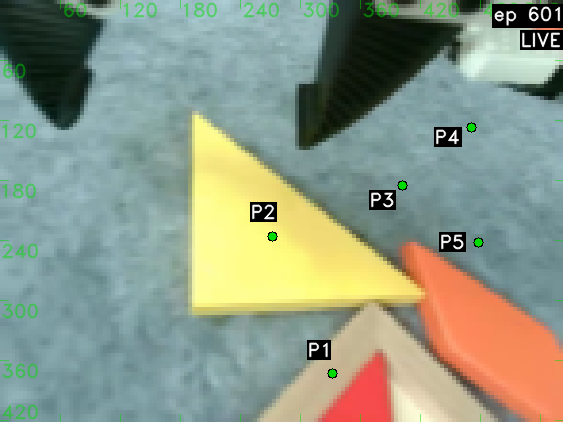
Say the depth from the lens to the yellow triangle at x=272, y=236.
~12.0 cm
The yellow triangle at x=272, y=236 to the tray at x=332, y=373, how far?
~4.1 cm
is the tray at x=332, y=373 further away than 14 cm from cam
No
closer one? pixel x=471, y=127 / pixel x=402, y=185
Pixel x=402, y=185
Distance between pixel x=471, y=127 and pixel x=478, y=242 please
~6.4 cm
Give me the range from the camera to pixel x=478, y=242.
~14.5 cm
